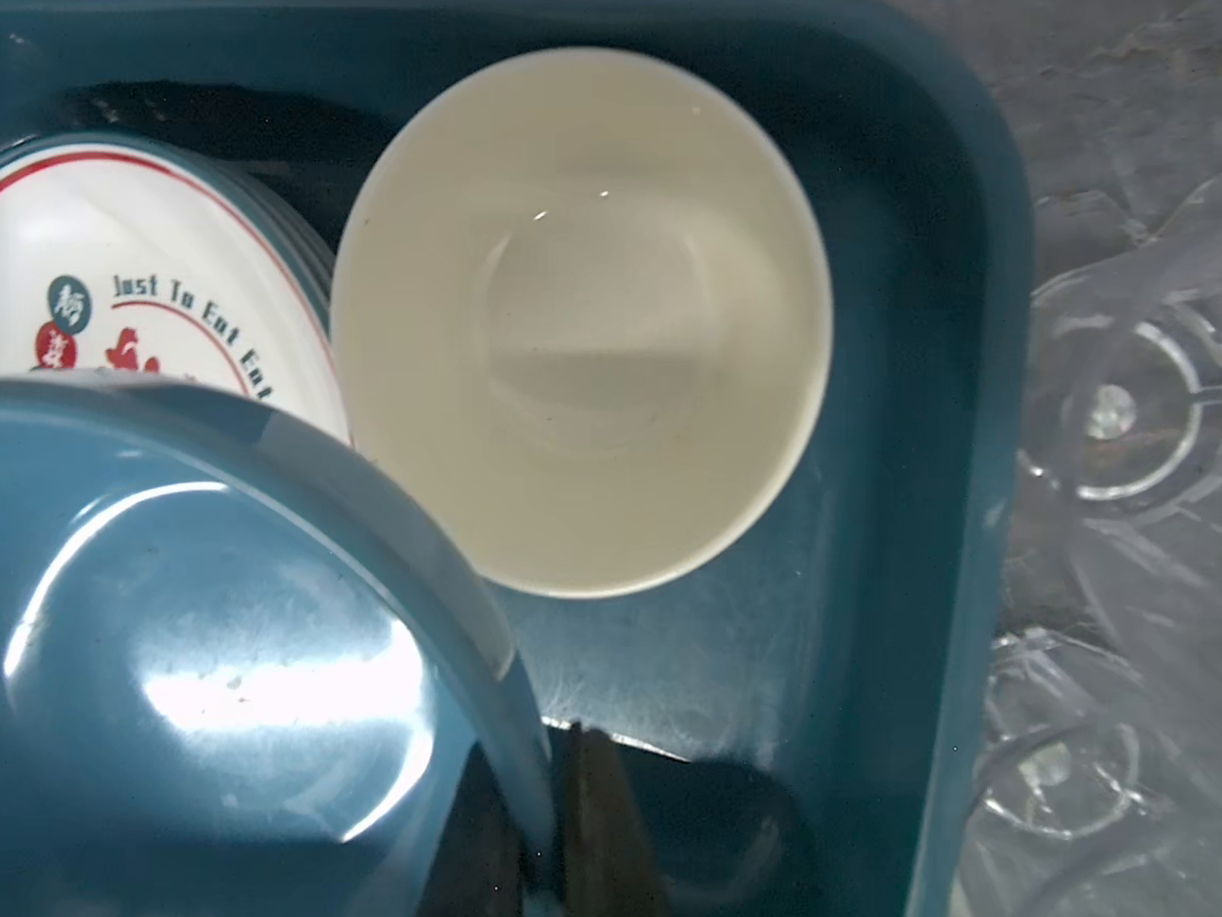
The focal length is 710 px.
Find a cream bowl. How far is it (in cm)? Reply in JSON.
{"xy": [582, 273], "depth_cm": 20.2}
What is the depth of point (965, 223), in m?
0.135
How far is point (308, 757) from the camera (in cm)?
12.2
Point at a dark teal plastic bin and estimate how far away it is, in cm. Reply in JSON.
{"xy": [785, 681], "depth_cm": 20.8}
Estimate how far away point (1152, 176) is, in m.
0.183
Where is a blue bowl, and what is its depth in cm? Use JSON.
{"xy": [61, 672], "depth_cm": 12.2}
